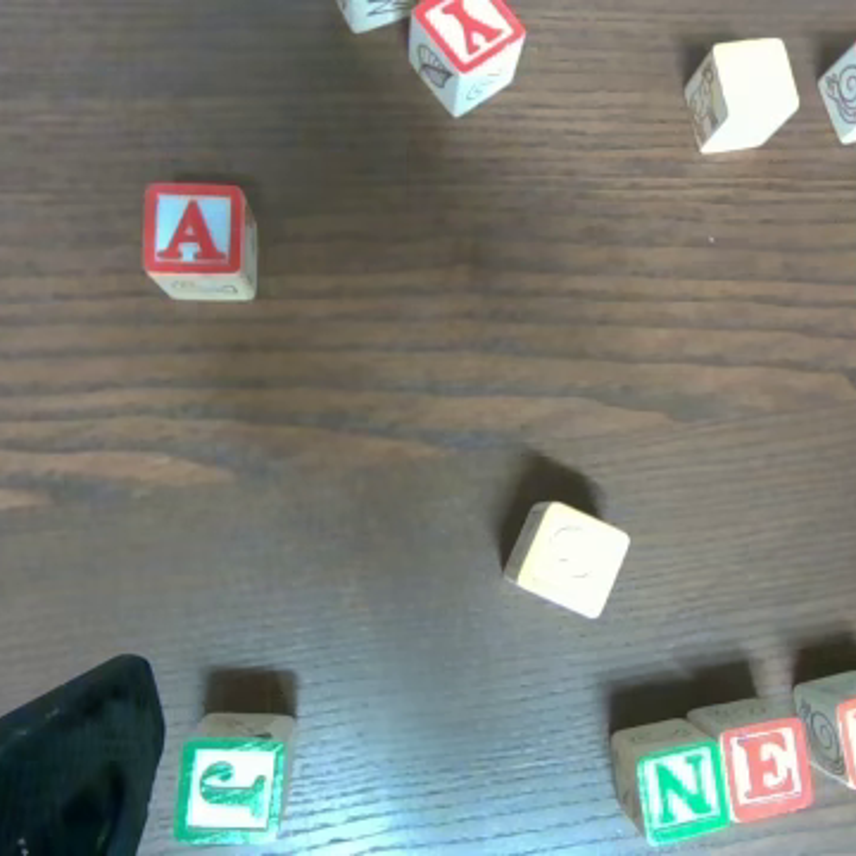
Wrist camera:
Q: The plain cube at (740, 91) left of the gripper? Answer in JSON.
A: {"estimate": false}
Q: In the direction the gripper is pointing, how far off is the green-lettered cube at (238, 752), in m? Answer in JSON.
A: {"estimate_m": 0.094}
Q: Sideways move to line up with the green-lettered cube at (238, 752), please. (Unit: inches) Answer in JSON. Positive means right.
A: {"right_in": -3.4}
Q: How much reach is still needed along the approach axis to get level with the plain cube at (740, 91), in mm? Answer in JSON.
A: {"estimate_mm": 244}
